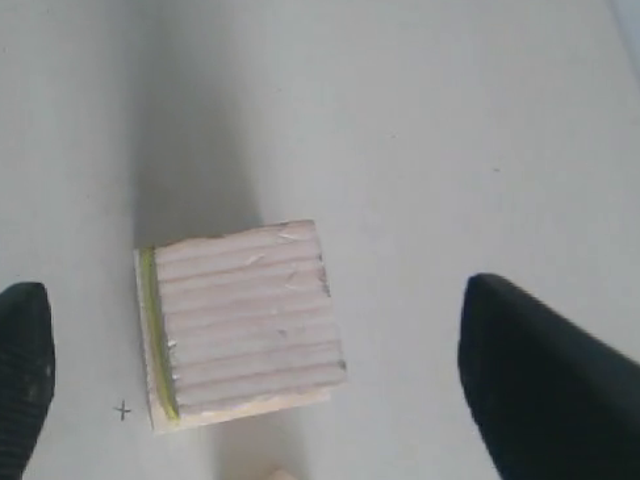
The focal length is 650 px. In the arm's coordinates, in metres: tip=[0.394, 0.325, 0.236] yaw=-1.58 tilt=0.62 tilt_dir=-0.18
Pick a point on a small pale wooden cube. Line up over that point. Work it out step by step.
Small pale wooden cube: at (241, 329)
Where the gripper would land: (219, 320)
Error right in the picture ≈ 0.006 m
Error up in the picture ≈ -0.003 m
Picture right, in the arm's axes = (cos(yaw), sin(yaw)) = (cos(-1.58), sin(-1.58)) = (-0.009, -1.000)
Picture up, in the arm's axes = (-sin(yaw), cos(yaw)) = (1.000, -0.009)
Move = error right * picture right + error up * picture up = 0.006 * (-0.009, -1.000) + (-0.003) * (1.000, -0.009) = (-0.003, -0.006) m
Goal = tip + move = (0.394, 0.325) + (-0.003, -0.006) = (0.391, 0.319) m
Distance to move = sqrt((-0.003)^2 + (-0.006)^2) = 0.007 m
Lined up before the move (within 0.02 m)? 0.007 < 0.02, so yes
